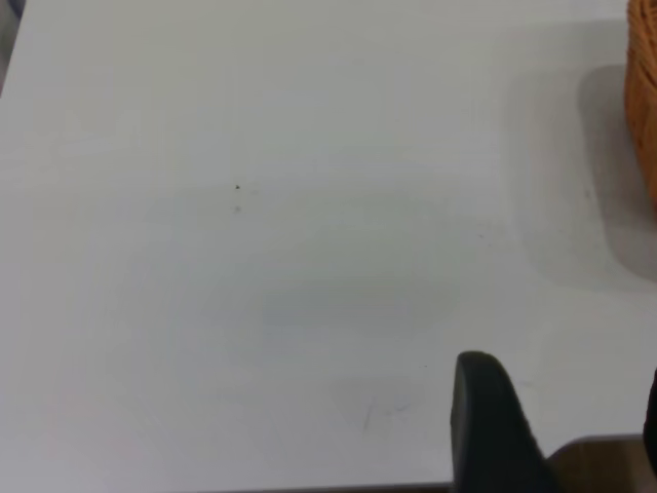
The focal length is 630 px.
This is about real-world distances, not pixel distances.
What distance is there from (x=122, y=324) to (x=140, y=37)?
0.277 m

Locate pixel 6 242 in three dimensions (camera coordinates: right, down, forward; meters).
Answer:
(-0.249, -0.009, 0.481)

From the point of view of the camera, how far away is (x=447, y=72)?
55.0 cm

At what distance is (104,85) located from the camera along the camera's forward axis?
549 mm

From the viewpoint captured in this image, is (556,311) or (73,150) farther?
(73,150)

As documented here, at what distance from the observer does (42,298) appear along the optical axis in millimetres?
459

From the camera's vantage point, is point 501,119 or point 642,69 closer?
point 642,69

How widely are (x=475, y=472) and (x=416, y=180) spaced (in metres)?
0.426

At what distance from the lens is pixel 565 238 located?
1.551ft

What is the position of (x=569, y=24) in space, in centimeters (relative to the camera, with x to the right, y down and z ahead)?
(21.1, -20.8, 57.3)

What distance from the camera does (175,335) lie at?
1.453ft

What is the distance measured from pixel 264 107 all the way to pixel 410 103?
0.406ft

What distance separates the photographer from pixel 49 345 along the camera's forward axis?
1.452 feet

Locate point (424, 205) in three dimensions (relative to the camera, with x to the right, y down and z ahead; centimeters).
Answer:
(6.9, -3.8, 48.8)

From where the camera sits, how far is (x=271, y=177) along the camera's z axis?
19.80 inches

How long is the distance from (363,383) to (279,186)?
0.564ft

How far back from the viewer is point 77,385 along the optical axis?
429 mm

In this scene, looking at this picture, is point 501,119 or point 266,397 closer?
point 266,397

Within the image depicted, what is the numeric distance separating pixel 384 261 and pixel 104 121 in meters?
0.266

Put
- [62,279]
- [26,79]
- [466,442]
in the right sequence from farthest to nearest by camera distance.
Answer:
[26,79] > [62,279] > [466,442]

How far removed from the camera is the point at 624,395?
41.9 centimetres

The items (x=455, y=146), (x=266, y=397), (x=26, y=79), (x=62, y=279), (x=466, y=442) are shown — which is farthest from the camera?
(x=26, y=79)

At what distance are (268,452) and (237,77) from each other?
320 mm
